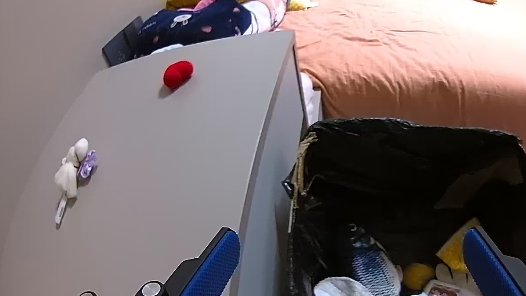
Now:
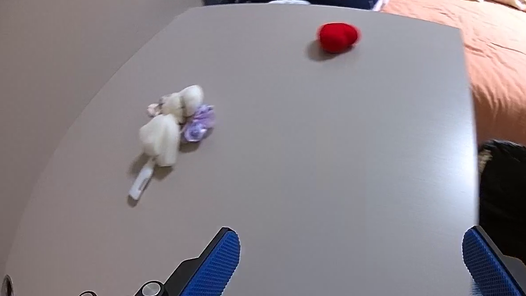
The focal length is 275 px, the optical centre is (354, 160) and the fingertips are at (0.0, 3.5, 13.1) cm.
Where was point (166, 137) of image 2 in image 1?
[68, 177]
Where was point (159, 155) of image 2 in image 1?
[67, 191]
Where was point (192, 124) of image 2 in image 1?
[84, 166]
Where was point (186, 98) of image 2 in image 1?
[77, 148]
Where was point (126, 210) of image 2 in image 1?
[55, 232]
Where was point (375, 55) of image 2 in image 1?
[208, 82]
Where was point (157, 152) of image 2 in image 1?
[65, 189]
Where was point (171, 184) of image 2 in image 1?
[76, 209]
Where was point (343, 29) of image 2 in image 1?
[178, 67]
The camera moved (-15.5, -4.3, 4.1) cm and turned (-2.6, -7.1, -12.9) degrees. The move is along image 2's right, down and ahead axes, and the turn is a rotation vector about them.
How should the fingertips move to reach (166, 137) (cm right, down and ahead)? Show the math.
Match in image 1: (68, 177)
Lens distortion: too large to triangulate
Estimated depth ≈ 18.5 cm
Right of the camera ≈ -15.4 cm
Down from the camera ≈ -1.8 cm
From the fingertips = (right, down, depth) - fingertips = (-15.4, -1.8, 18.5) - (0.0, 3.5, 13.1) = (-15.4, -5.3, 5.4) cm
Between the fingers? no
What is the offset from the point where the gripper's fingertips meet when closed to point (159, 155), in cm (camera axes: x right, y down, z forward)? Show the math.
Match in image 1: (67, 191)
Lens distortion: too large to triangulate
Estimated depth ≈ 18.4 cm
Right of the camera ≈ -16.0 cm
Down from the camera ≈ -0.4 cm
From the fingertips = (right, down, depth) - fingertips = (-16.0, -0.4, 18.4) - (0.0, 3.5, 13.1) = (-16.0, -3.9, 5.3) cm
Between the fingers? no
